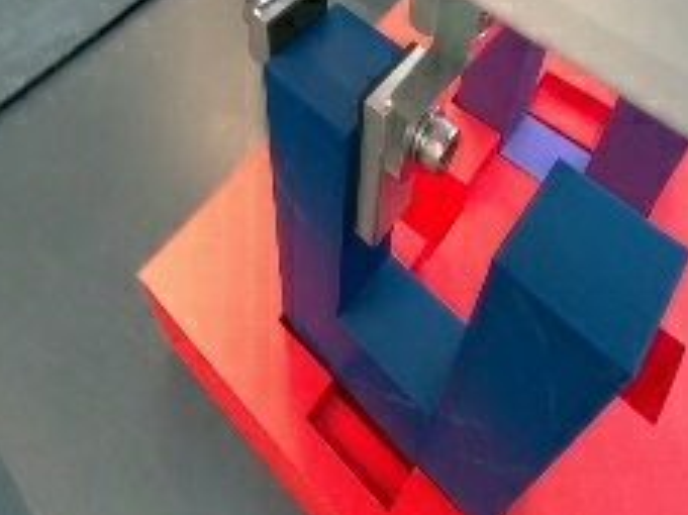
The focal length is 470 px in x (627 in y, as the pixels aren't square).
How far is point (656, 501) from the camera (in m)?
0.165
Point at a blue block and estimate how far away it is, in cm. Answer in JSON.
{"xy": [571, 307], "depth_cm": 9.4}
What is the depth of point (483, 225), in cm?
23.3
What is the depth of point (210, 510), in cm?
22.5
